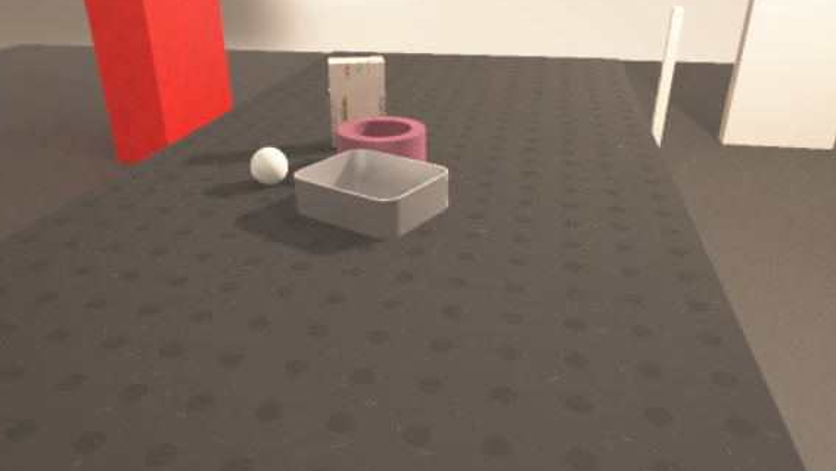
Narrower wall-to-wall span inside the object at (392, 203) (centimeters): 11.2
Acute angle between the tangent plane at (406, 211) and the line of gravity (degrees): 0
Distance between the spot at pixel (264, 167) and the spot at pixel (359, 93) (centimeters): 19.4
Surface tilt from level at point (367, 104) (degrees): 90
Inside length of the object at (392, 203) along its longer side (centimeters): 13.0
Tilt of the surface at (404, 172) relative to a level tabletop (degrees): 90
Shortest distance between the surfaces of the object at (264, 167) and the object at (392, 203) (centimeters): 5.6
